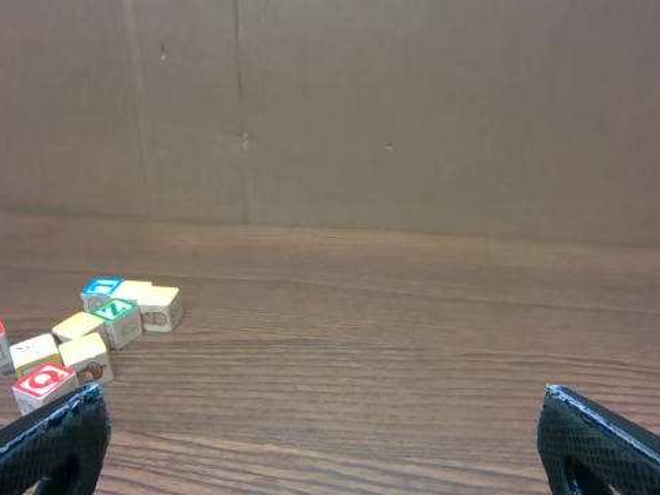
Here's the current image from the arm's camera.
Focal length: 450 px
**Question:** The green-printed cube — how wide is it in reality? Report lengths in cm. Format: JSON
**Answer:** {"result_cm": 3.0}

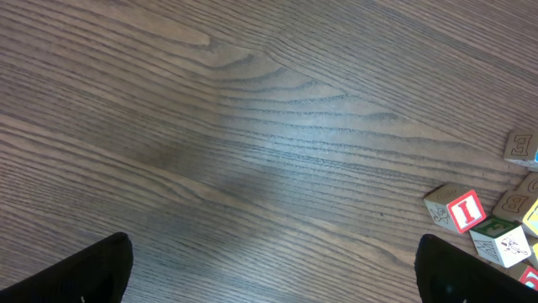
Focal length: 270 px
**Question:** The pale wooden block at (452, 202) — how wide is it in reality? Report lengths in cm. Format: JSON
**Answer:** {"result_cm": 4.3}

